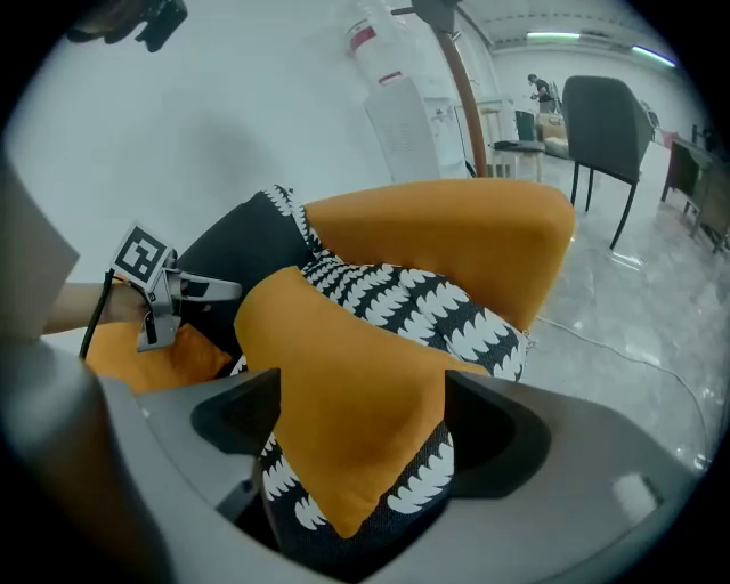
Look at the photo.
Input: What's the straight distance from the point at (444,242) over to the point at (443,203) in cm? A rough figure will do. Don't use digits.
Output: Five centimetres
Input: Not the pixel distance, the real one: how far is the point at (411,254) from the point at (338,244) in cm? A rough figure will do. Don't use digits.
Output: Twenty-three centimetres
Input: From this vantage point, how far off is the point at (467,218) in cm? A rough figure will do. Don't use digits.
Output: Eighteen centimetres
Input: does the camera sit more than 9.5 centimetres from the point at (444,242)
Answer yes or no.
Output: Yes
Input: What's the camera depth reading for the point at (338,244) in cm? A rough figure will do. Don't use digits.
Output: Forty-five centimetres
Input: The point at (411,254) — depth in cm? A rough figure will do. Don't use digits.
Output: Twenty-eight centimetres
